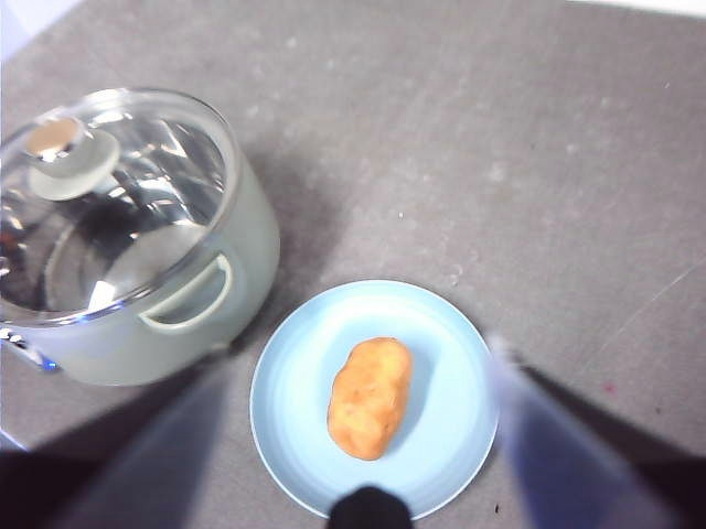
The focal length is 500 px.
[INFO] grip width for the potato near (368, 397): 57 mm
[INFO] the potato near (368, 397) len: 91 mm
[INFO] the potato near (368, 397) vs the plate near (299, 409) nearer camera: The potato
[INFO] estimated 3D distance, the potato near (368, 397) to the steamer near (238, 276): 141 mm
